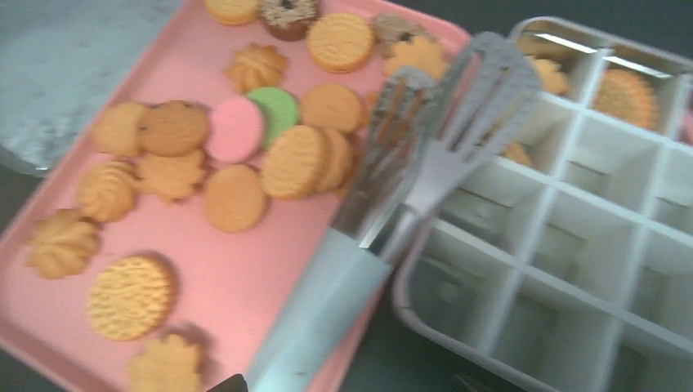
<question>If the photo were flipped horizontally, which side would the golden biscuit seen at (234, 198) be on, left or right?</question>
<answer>right</answer>
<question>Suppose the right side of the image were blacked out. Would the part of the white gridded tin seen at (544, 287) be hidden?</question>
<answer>yes</answer>
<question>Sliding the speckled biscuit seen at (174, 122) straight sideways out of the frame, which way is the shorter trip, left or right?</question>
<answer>left</answer>
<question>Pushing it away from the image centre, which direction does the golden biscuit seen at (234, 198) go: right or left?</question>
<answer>left</answer>
